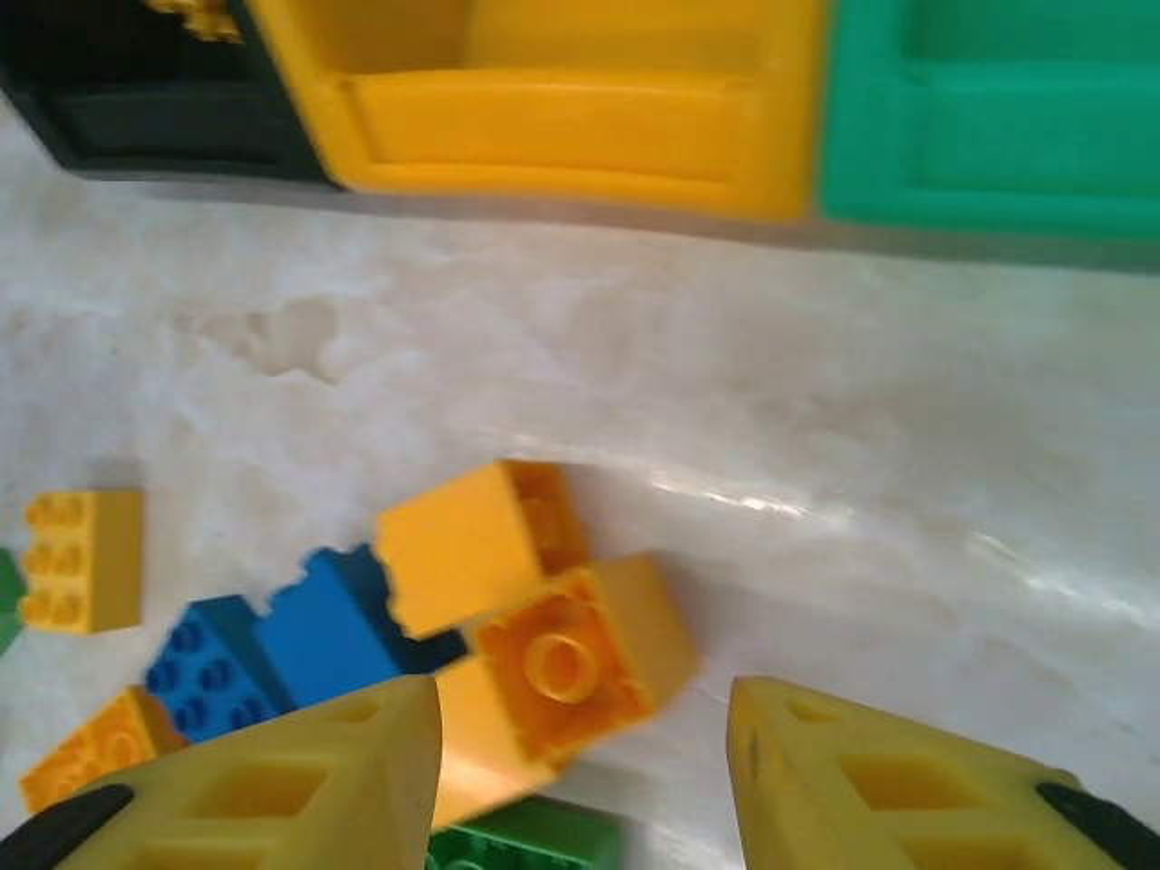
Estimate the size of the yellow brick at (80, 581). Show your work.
True size ≈ 4.7 cm
Opposite edges: (80, 492), (80, 633)
Apparent size = 633 − 492 = 141 px
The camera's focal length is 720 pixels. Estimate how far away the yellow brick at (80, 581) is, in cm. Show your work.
Distance from the camera = focal length × true size ÷ apparent size = 720 × 4.7 ÷ 141 = 24.0 cm
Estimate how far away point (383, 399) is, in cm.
21.5
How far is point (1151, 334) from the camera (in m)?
0.14
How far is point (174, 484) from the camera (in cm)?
24.8
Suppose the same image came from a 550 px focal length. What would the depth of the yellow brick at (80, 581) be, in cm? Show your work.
Distance from the camera = focal length × true size ÷ apparent size = 550 × 4.7 ÷ 141 = 18.3 cm
